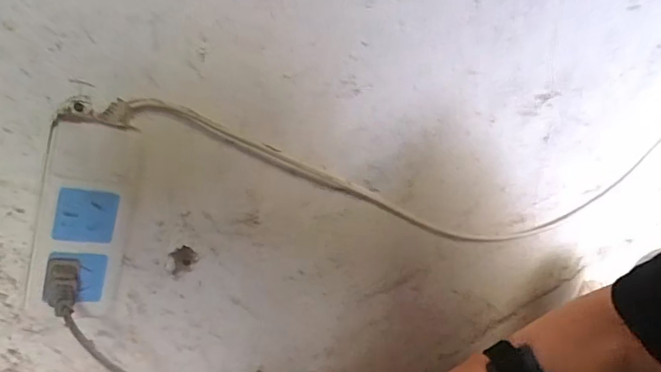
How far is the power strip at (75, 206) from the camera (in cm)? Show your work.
Opposite edges: (81, 98), (49, 315)
Actual span ≈ 14.1 cm
Apparent span = √((81 - 49)² + (315 - 98)²) = 219 px
Focal length ≈ 480 px
Depth = focal length × actual span / apparent span = 480 × 14.1 / 219 = 30.9 cm
